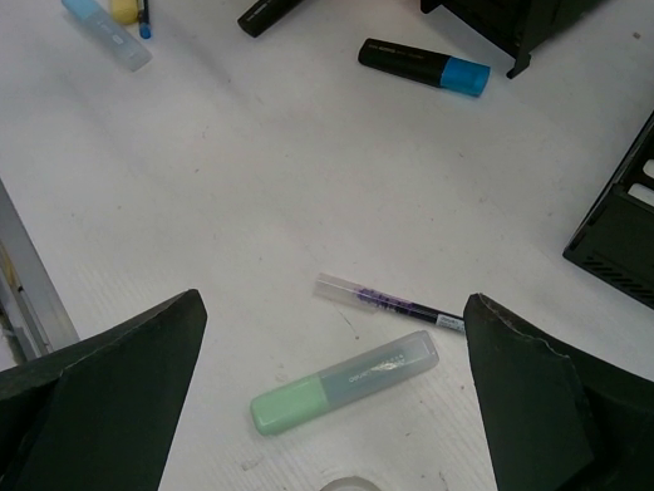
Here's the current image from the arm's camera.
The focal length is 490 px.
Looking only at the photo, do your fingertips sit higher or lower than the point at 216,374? higher
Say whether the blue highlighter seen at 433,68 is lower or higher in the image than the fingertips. higher
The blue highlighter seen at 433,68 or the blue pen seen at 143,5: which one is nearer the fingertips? the blue highlighter
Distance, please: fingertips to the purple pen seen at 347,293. ~185 millimetres
